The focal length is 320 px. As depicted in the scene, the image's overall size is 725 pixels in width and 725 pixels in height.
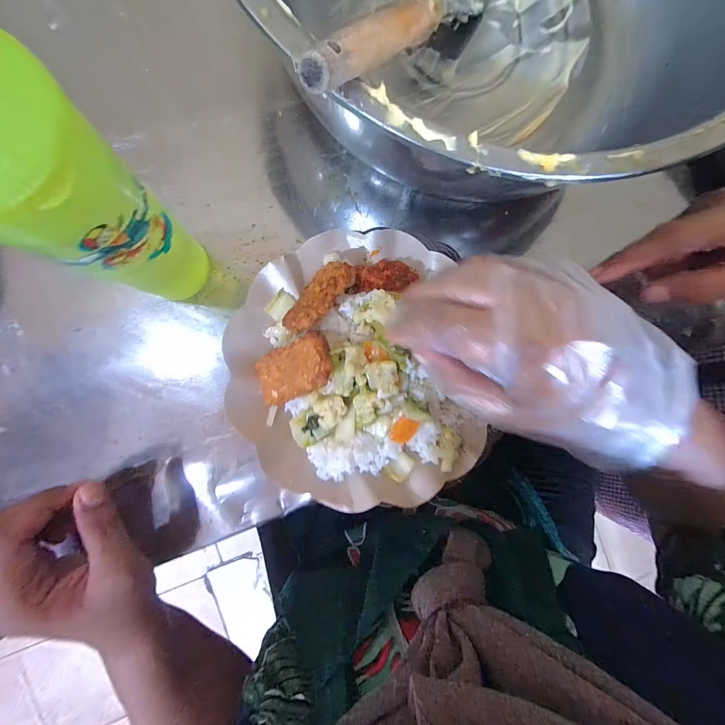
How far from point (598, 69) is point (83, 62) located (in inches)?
21.16

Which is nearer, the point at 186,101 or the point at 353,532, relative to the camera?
the point at 353,532

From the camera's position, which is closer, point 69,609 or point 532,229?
point 69,609

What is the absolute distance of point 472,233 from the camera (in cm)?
39.2

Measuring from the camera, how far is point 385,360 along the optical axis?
23.7 centimetres

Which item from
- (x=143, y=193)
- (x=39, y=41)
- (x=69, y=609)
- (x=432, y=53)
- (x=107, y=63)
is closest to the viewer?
(x=143, y=193)

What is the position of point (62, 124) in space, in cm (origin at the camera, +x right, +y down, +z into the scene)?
(-10.5, -8.3, 11.3)

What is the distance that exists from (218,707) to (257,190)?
0.633 m

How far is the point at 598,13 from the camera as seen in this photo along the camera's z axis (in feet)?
0.969

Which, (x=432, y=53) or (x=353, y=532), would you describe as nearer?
(x=432, y=53)

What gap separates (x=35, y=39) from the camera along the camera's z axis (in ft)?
1.098

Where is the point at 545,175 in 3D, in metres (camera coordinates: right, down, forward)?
(0.090, -0.092, 0.159)

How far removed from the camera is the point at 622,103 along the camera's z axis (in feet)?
0.957

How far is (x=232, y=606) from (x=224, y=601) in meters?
0.033

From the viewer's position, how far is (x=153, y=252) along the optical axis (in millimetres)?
183

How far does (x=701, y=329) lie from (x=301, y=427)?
386 mm

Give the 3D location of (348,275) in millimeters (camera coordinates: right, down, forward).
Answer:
(-11, -66, 246)

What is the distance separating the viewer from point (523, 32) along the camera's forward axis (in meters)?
0.295

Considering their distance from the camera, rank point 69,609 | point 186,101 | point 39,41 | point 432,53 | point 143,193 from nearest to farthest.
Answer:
point 143,193
point 69,609
point 432,53
point 39,41
point 186,101

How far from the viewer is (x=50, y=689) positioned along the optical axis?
990mm

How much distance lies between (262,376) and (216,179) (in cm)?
40.0

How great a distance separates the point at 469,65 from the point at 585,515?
0.584 metres

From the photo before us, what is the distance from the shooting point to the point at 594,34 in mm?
298
